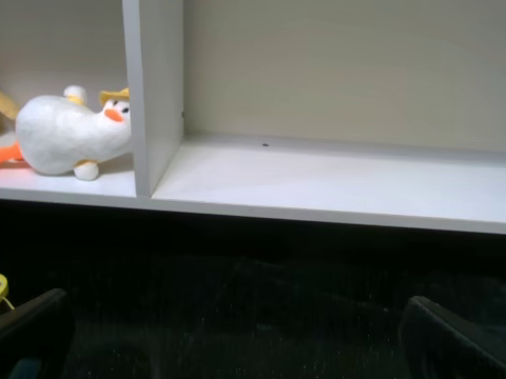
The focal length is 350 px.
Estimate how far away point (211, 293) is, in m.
0.340
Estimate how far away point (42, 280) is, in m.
0.344
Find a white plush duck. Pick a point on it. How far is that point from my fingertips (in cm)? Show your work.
Where the fingertips would meet: pixel (238, 298), depth ≈ 9.9 cm
White plush duck: pixel (72, 138), depth ≈ 31.4 cm
Ahead = object depth − fingertip depth = 31.4 − 9.9 = 21.5 cm
Right of the fingertips ≈ -15.1 cm
Down from the fingertips ≈ -8.0 cm
Distance = √(ahead² + right² + down²) = √(21.5² + (-15.1)² + (-8.0)²) = 27.5 cm
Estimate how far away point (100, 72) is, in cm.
42.8
